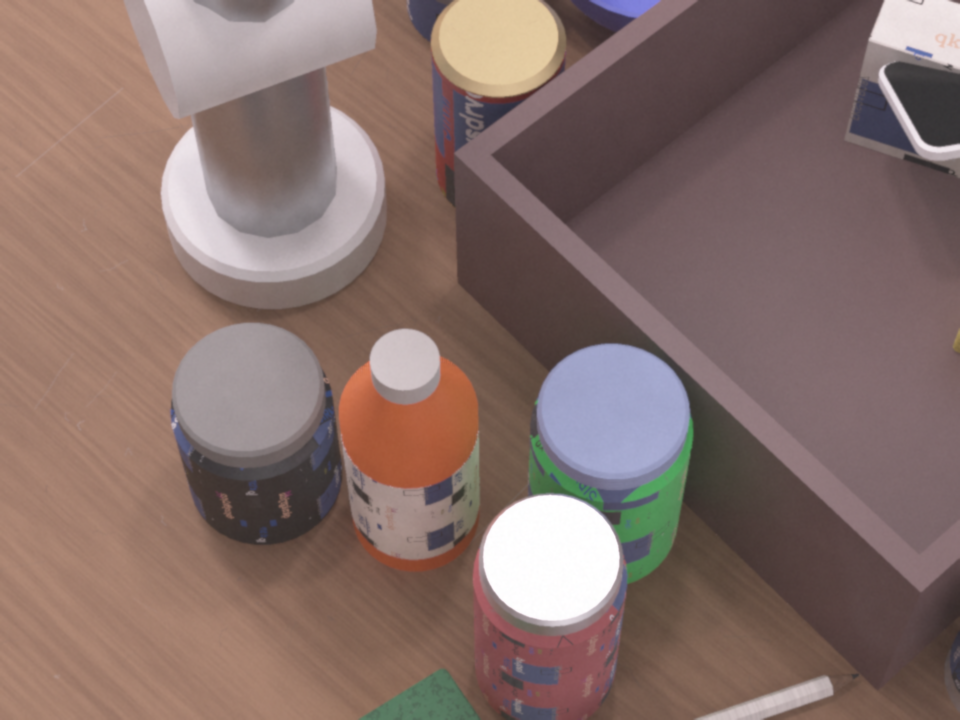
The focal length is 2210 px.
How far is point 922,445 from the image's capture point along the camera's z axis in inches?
43.28

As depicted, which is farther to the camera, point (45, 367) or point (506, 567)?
point (45, 367)

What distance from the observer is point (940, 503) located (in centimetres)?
108.4

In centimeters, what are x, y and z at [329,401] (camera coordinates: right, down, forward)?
(-7.0, 1.9, 102.6)

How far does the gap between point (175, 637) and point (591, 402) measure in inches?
9.40

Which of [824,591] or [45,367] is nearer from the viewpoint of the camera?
[824,591]

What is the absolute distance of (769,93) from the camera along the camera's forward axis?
1.20 m

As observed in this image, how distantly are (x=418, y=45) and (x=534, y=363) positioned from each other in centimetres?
21.0

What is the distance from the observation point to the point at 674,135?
3.883 ft

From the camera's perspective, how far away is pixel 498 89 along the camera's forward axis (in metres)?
1.06

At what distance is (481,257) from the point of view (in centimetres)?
110.0

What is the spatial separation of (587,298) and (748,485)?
114mm

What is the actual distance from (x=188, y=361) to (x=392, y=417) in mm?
113

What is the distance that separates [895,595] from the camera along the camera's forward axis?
37.71 inches

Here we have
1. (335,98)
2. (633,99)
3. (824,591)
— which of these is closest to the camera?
(824,591)

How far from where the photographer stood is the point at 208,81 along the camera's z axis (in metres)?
0.97

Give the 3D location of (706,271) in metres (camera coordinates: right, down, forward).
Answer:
(0.118, -0.046, 1.148)

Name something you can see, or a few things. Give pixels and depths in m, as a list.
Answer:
- jar [257,433]: 0.997 m
